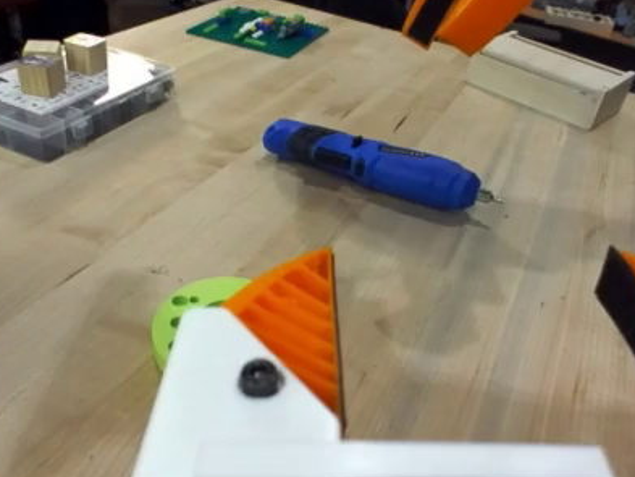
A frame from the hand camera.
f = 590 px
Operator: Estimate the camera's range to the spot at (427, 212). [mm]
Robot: Approximately 528 millimetres.
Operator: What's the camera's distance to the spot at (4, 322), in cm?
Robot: Approximately 37.1 centimetres.
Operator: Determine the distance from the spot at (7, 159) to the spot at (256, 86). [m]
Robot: Approximately 0.296 metres.
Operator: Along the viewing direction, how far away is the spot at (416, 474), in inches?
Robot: Approximately 3.4 inches.
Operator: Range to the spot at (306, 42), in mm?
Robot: Approximately 859 millimetres.
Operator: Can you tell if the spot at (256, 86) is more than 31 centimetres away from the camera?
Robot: Yes.
